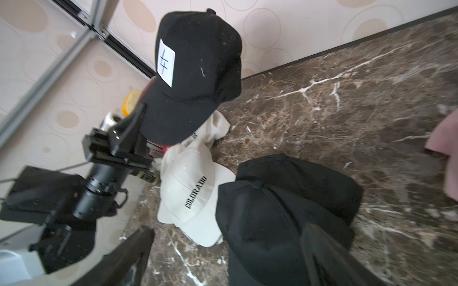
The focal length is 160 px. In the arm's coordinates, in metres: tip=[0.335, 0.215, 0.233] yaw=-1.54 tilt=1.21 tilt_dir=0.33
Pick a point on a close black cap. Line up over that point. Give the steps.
Close black cap: pixel (263, 215)
Where the gripper would land: (320, 257)
Gap right in the picture ≈ -0.033 m
Gap up in the picture ≈ 0.037 m
Picture right, in the arm's axes = (cos(yaw), sin(yaw)) = (cos(-1.54), sin(-1.54)) = (0.031, -1.000)
Picture up, in the arm's axes = (-sin(yaw), cos(yaw)) = (1.000, 0.031)
Move = gap right × picture right + gap up × picture up = -0.033 × (0.031, -1.000) + 0.037 × (1.000, 0.031) = (0.036, 0.034) m
New position = tip + move = (0.335, 0.215) + (0.036, 0.034) = (0.371, 0.249) m
Length of the move = √(0.036² + 0.034²) = 0.050 m
Already lined up (within 0.02 m)? 0.050 ≥ 0.02, so no
